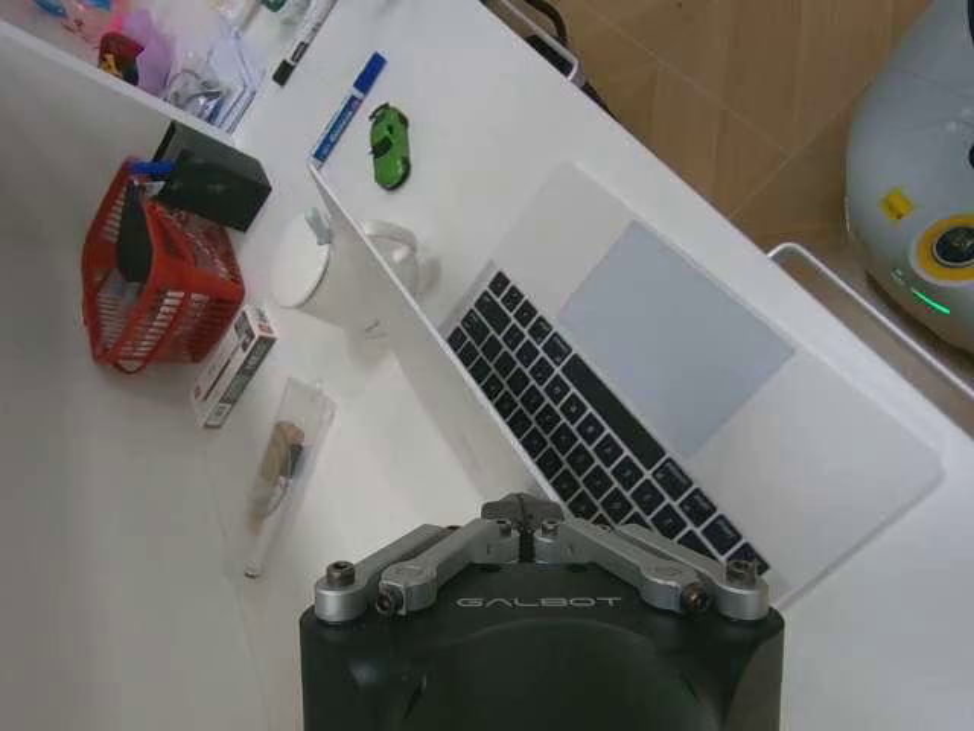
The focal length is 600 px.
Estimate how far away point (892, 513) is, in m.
0.276
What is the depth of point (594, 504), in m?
0.371
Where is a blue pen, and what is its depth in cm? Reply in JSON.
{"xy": [340, 122], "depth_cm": 64.2}
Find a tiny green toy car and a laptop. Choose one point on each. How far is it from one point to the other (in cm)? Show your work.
Tiny green toy car: at (390, 125), depth ≈ 56.4 cm
Laptop: at (597, 376), depth ≈ 38.6 cm
Offset across the image ≈ 28.7 cm
Depth offset = 56.4 − 38.6 = 17.8 cm
Distance = √(offset across the image² + depth offset²) = √(28.7² + 17.8²) = 33.8 cm
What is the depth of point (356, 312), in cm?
49.9
